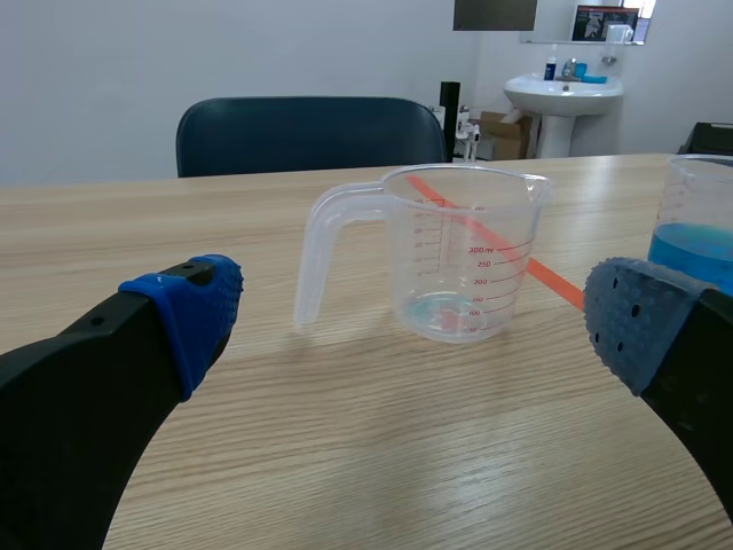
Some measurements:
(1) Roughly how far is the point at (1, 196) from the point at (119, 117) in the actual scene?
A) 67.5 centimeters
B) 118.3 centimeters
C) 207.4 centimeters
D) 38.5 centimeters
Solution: A
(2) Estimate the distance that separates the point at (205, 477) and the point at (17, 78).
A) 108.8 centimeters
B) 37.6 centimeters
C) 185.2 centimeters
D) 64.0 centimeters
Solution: A
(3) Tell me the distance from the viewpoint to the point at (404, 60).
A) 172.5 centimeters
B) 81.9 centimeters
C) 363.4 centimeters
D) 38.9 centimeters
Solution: A
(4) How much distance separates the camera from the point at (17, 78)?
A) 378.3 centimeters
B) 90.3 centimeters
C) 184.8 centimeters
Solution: B
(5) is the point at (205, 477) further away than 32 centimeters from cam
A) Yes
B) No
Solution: B
